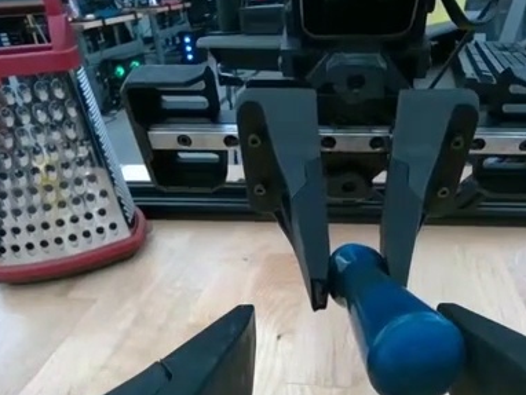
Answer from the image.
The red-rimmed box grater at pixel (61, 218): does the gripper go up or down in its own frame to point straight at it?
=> down
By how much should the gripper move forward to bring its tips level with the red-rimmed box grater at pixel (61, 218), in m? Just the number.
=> 0.301
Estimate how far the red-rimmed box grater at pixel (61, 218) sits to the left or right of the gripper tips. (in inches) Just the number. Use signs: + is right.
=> -9.3
